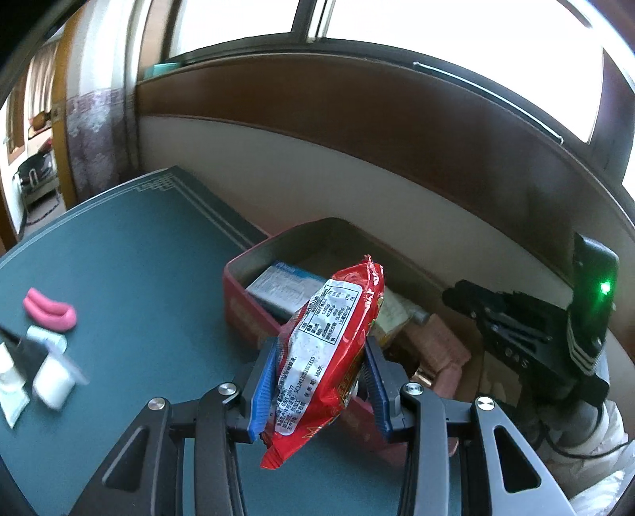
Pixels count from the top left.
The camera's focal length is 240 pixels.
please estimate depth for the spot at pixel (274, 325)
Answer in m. 0.167
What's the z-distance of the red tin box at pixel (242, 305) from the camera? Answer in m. 0.187
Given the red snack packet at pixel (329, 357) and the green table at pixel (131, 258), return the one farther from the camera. green table
